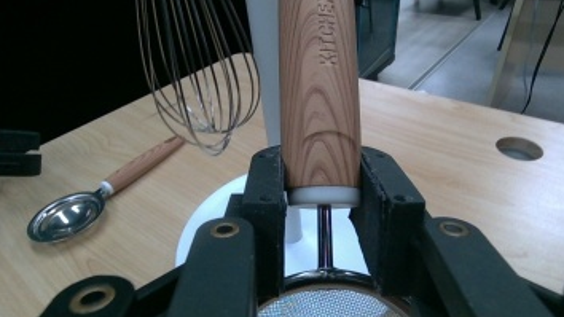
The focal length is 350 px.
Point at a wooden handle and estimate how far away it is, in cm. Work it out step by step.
Pixel: (317, 18)
Opposite edges: (281, 82), (357, 79)
Apparent span = sqrt((357 - 281)**2 + (82 - 79)**2) = 76 px
Actual span ~ 2.4 cm
Depth = focal length * actual span / apparent span = 350 * 2.4 / 76 = 11.1 cm
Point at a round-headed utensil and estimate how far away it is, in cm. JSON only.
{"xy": [70, 214], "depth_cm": 35.8}
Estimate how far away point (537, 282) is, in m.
0.274
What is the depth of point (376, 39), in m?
2.028
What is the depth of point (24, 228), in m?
0.362
